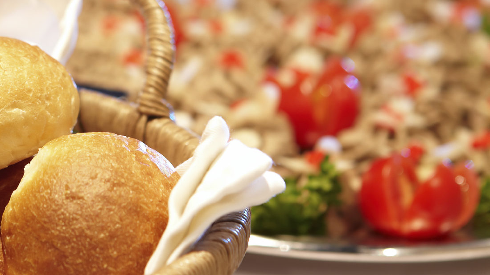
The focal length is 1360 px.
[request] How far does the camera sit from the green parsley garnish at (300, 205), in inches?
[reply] approx. 22.1in
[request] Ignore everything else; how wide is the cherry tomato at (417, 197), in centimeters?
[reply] approx. 5.0cm
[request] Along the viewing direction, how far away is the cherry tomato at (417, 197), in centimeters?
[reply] approx. 56.2cm
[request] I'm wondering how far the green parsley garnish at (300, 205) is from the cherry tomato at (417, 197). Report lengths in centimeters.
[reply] approx. 4.9cm
